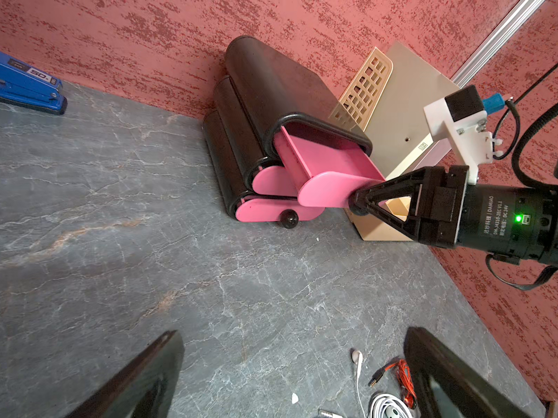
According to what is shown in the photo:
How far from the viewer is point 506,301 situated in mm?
581

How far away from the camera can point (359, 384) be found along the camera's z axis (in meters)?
0.302

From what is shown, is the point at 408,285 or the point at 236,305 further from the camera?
the point at 408,285

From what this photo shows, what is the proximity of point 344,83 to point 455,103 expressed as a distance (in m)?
0.411

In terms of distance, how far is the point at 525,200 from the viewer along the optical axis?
17.1cm

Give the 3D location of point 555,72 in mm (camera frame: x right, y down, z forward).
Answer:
(678, -314, 526)

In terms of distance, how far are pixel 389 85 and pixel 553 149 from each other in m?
0.442

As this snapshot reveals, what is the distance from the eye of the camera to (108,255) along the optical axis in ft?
0.845

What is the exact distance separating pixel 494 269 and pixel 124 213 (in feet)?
2.774

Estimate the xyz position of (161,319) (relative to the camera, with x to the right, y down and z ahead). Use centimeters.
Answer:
(-11.6, 10.3, 24.4)

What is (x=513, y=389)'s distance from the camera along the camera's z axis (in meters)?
0.460

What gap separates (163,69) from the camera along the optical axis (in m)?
0.432

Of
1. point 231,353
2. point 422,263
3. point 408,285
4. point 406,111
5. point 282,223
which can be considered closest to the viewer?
point 231,353

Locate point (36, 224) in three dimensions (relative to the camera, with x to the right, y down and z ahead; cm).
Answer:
(-23.3, 1.4, 24.4)

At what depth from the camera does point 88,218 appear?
270mm

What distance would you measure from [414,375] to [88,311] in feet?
0.850

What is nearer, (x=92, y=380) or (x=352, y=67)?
(x=92, y=380)

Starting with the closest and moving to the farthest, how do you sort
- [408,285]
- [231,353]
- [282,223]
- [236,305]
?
1. [231,353]
2. [236,305]
3. [282,223]
4. [408,285]

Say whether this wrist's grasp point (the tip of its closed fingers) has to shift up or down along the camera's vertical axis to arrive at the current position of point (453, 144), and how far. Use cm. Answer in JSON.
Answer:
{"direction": "up", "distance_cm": 11.0}

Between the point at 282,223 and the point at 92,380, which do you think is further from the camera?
the point at 282,223

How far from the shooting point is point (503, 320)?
586 millimetres

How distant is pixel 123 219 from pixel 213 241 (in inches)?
4.17

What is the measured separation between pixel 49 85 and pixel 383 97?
0.563m

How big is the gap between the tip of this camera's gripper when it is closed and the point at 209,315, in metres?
0.201

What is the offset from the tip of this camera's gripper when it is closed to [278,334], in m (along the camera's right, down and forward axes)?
(-0.006, 0.096, 0.197)

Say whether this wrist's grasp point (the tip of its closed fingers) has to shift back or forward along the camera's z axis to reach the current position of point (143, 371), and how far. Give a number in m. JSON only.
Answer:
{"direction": "back", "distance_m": 0.020}

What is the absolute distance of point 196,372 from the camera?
0.230 m
